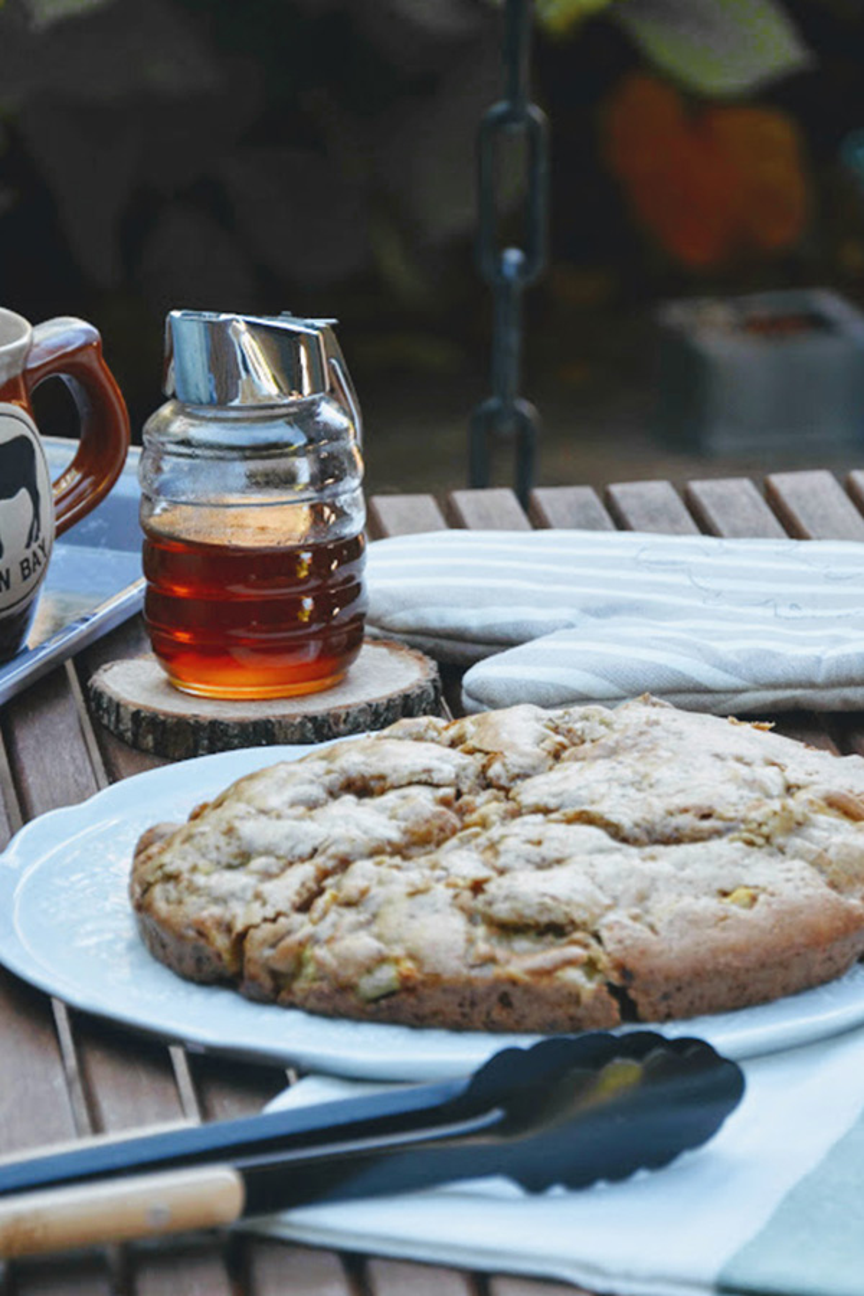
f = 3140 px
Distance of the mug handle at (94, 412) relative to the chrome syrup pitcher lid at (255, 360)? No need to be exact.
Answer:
7 in
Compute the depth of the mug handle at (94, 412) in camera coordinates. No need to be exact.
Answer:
50 in
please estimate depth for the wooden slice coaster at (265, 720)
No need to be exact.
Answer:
45 in
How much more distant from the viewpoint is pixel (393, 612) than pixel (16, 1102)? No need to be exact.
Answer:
13 in
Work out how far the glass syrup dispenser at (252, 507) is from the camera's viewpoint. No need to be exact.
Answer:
45 in
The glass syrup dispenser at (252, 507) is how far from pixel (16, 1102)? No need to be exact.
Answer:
12 in
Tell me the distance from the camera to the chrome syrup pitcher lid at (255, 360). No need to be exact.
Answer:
44 in
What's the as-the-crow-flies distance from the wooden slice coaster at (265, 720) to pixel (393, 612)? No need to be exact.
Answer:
5 in
